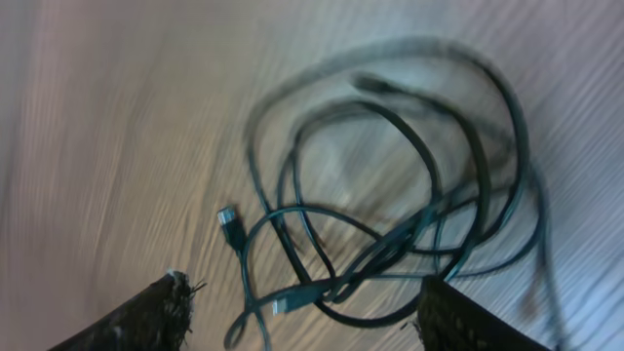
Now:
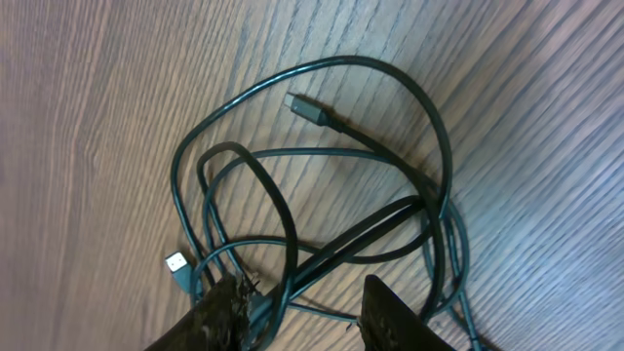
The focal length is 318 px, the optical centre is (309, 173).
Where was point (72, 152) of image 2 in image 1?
[123, 128]
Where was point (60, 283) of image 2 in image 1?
[97, 250]
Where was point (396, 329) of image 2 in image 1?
on the gripper
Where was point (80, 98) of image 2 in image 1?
[135, 83]
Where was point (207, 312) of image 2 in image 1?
on the gripper
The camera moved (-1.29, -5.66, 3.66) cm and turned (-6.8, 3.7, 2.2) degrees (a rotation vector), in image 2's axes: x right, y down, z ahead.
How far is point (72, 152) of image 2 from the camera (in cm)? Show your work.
In image 1: (123, 128)
Lens distortion: small
With the camera's turn undone = (123, 128) rotated by (6.8, -3.7, -2.2) degrees = (87, 94)
Shift in y = 94 - 152 = -58 px
Pixels from centre = 94 - 173 = -79 px
Depth = (focal length * move down - pixels from centre * move ahead) / shift = (318 * (-5.66) - (-79) * 3.66) / (-58) = (-1799.88 - (-289.14)) / (-58) = -1510.74 / (-58) = 26.0 cm
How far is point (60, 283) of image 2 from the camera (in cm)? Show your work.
In image 1: (97, 250)
Lens distortion: small
With the camera's turn undone = (97, 250) rotated by (6.8, -3.7, -2.2) degrees = (74, 222)
Shift in y = 222 - 283 = -61 px
Pixels from centre = 222 - 173 = 49 px
Depth = (focal length * move down - pixels from centre * move ahead) / shift = (318 * (-5.66) - 49 * 3.66) / (-61) = (-1799.88 - 179.34) / (-61) = -1979.22 / (-61) = 32.4 cm
